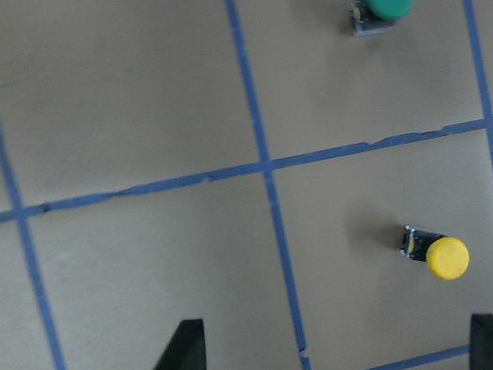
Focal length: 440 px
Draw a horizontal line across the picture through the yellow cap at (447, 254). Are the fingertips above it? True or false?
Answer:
false
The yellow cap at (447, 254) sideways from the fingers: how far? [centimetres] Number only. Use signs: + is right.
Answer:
11.1
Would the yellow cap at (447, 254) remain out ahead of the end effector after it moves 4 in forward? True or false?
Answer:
true
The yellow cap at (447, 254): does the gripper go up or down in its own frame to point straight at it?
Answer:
down
